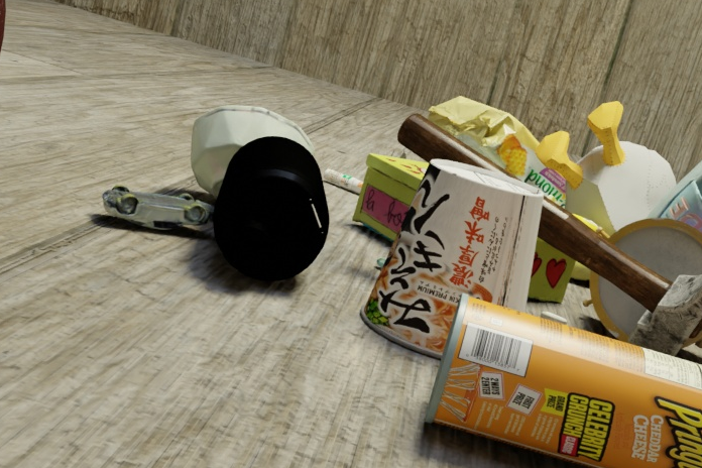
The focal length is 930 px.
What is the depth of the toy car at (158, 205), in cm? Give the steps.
Edge pixels: (102, 202), (211, 216)
Physical size across the view ≈ 8.8 cm
Size in the image = √((211 − 102)² + (216 − 202)²) = 110 px
Depth = focal length × physical size ÷ size in the image = 930 × 8.8 ÷ 110 = 74.4 cm
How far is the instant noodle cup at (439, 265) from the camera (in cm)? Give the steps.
Edge pixels: (505, 174), (422, 353)
Physical size across the view ≈ 14.4 cm
Size in the image = √((505 − 422)² + (353 − 174)²) = 197 px
Depth = focal length × physical size ÷ size in the image = 930 × 14.4 ÷ 197 = 68.0 cm
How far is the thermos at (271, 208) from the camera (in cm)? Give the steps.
Edge pixels: (270, 136), (270, 282)
Physical size across the view ≈ 11.5 cm
Size in the image = 282 − 136 = 146 px
Depth = focal length × physical size ÷ size in the image = 930 × 11.5 ÷ 146 = 73.3 cm
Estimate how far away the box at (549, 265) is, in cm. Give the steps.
Edge pixels: (361, 182), (571, 271)
Physical size across the view ≈ 22.8 cm
Size in the image = √((571 − 361)² + (271 − 182)²) = 228 px
Depth = focal length × physical size ÷ size in the image = 930 × 22.8 ÷ 228 = 93.0 cm
